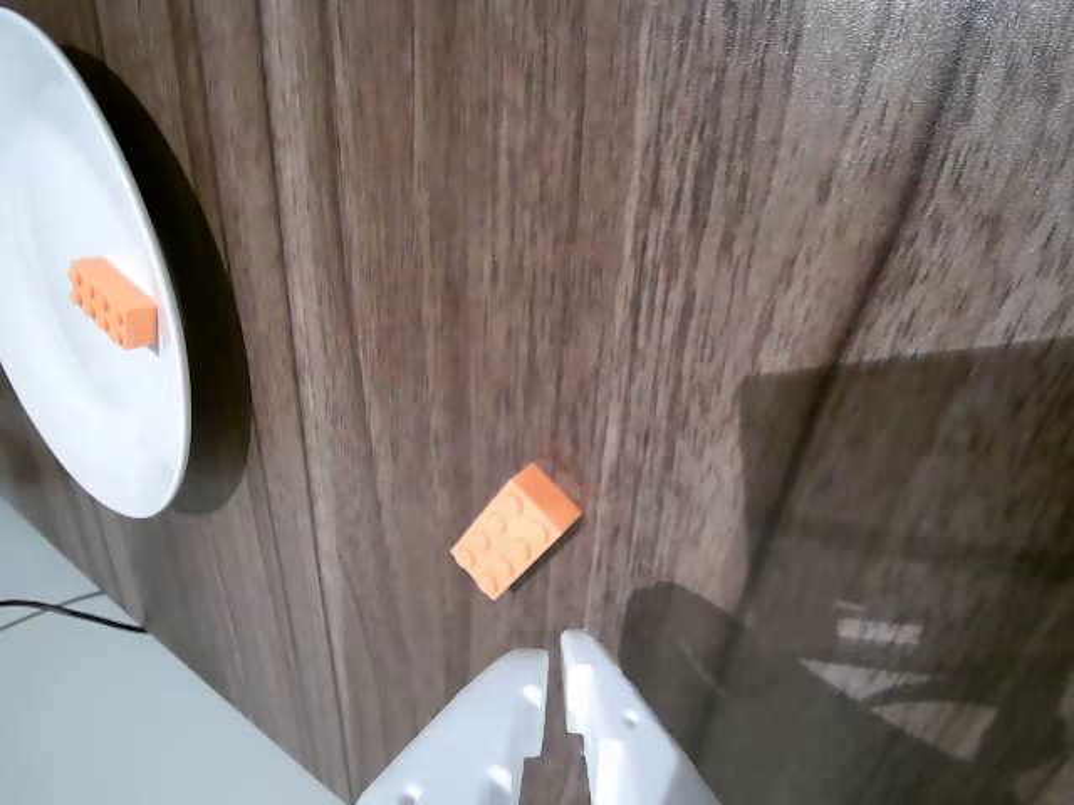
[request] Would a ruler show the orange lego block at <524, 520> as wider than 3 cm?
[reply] no
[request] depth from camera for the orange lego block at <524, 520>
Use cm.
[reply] roughly 13.0 cm
